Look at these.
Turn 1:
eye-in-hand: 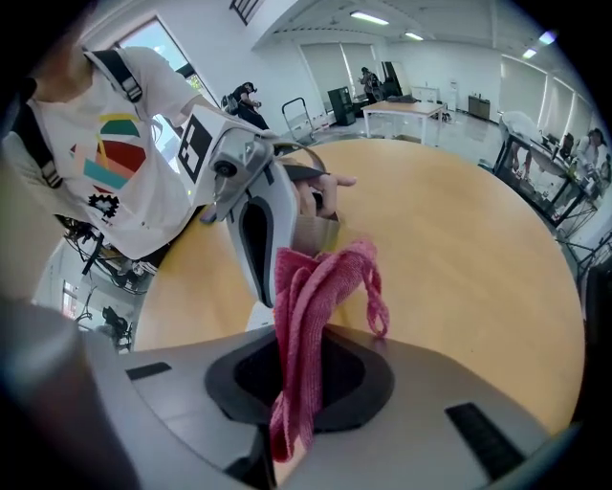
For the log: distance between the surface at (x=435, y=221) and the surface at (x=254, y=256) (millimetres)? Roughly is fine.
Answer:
~191 mm.
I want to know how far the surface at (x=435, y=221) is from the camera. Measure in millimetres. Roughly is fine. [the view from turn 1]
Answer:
~127 mm.
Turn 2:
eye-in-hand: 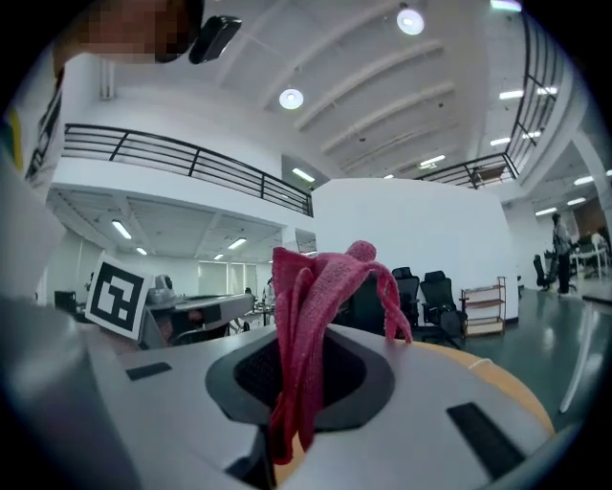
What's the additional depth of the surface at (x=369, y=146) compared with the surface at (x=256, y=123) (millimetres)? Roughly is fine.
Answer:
~1490 mm.
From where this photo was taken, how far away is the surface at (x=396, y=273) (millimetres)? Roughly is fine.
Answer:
~1889 mm.
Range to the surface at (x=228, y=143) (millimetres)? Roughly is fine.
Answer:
~2510 mm.
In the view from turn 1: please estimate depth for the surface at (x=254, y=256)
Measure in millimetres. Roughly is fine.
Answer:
~111 mm.
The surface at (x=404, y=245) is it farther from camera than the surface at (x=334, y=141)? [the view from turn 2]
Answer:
No.
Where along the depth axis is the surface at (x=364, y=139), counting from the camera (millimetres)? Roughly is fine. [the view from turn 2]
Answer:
~3847 mm.
